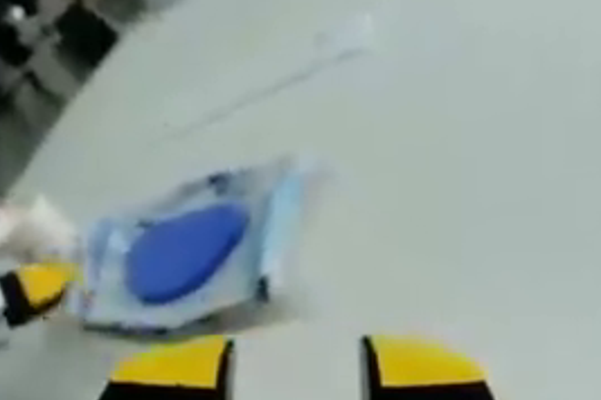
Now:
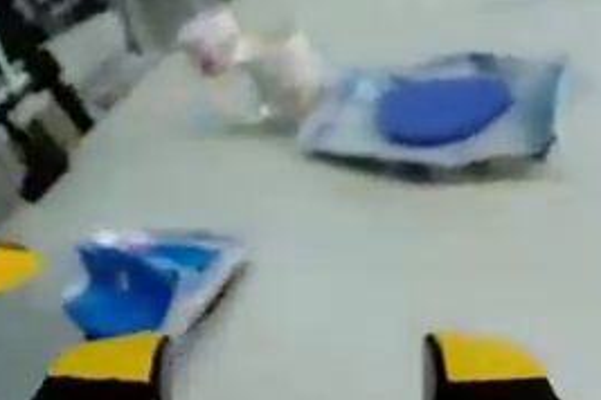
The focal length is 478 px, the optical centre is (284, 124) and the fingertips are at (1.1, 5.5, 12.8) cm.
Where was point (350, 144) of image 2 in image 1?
[104, 313]
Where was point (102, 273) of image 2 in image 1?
out of view
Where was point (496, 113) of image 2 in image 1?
[228, 248]
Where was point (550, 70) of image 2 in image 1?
[275, 182]
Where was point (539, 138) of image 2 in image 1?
[252, 281]
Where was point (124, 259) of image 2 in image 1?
out of view
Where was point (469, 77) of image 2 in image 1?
[204, 207]
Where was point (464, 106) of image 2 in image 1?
[198, 246]
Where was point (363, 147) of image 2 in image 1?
[114, 314]
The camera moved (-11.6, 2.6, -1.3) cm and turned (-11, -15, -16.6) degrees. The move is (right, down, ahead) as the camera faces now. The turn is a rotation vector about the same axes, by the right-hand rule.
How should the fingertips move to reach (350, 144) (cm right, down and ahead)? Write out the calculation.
Same point in image 1: (104, 313)
Lens distortion: too large to triangulate
Depth by eye ≈ 35.8 cm
Right of the camera = (x − centre x) × depth / focal length = (350 − 284) × 35.8 / 478 = 4.9 cm
Down from the camera = (y − centre y) × depth / focal length = (144 − 124) × 35.8 / 478 = 1.5 cm
Offset = (right, down, depth) − fingertips = (4.9, 1.5, 35.8) − (1.1, 5.5, 12.8) = (3.8, -4.0, 23.0) cm
Between the fingers? no
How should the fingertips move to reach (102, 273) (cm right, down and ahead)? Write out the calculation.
Same point in image 1: out of view, so can't triangulate
Depth by eye ≈ 33.2 cm
Right of the camera ≈ -13.8 cm
Down from the camera ≈ 11.3 cm
Offset = (right, down, depth) − fingertips = (-13.8, 11.3, 33.2) − (1.1, 5.5, 12.8) = (-14.9, 5.8, 20.4) cm
Between the fingers? no
